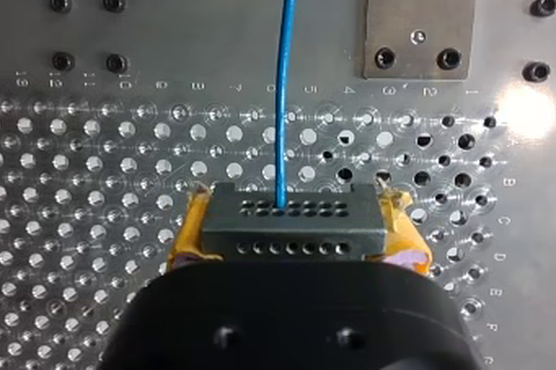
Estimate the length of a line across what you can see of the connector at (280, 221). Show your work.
True size ≈ 4.2 cm
Endpoints: (202, 221), (383, 221)
Size in the image = 383 - 202 = 181 px
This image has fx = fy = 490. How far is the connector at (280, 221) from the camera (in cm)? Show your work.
Distance = focal length · true size / size in the image = 490 · 4.2 / 181 = 11.4 cm
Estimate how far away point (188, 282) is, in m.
0.084
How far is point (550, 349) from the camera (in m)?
0.286
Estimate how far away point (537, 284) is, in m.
0.279
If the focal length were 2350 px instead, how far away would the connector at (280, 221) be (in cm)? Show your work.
Distance = focal length · true size / size in the image = 2350 · 4.2 / 181 = 54.5 cm
